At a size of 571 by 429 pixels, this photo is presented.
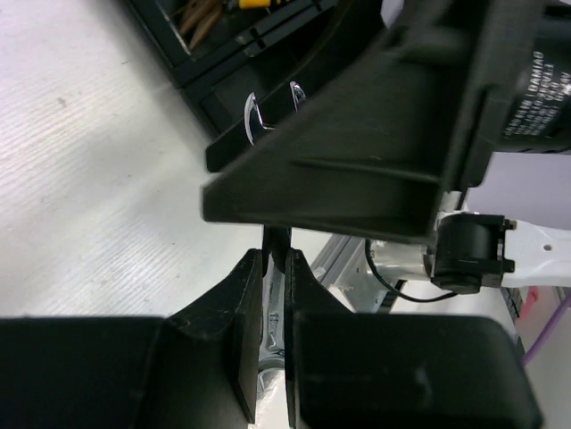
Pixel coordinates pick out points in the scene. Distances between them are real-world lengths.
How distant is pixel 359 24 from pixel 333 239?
1.014 ft

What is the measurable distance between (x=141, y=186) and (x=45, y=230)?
7.5cm

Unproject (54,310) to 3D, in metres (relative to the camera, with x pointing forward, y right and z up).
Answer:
(0.236, -0.160, -0.062)

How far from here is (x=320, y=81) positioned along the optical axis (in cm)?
16.2

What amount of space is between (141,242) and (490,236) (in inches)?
13.67

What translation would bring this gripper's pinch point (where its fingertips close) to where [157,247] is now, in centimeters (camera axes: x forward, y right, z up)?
(13.9, -10.2, -0.7)

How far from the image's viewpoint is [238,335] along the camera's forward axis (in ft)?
0.25

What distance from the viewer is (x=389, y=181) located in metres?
0.12

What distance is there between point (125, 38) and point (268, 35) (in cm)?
11.7

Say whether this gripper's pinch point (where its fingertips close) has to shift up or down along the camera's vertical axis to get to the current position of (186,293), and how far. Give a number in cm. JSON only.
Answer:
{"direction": "down", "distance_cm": 4.8}

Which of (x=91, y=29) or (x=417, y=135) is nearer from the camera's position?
(x=417, y=135)

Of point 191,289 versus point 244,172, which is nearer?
point 244,172

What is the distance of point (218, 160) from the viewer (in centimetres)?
16.5

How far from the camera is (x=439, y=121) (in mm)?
111

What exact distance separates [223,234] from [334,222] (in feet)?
0.74

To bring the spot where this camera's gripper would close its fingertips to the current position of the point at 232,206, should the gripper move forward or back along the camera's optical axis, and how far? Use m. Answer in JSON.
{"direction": "back", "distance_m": 0.034}

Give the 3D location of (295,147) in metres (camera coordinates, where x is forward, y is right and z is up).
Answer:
(0.110, 0.002, 0.023)

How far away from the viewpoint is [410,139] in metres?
0.11

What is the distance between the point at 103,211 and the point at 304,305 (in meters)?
0.23

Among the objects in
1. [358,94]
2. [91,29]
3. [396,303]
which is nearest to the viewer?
[358,94]

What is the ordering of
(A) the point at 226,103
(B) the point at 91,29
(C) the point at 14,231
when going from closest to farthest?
(C) the point at 14,231, (B) the point at 91,29, (A) the point at 226,103

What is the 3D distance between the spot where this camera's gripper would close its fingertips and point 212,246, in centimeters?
18.6

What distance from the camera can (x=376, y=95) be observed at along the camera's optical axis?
0.11 metres

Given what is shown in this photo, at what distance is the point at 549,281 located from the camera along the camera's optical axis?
1.136 feet

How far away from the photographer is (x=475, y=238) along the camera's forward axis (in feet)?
1.23

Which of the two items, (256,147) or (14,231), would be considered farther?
(14,231)

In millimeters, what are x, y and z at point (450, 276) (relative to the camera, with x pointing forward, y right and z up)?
(388, 181, -64)
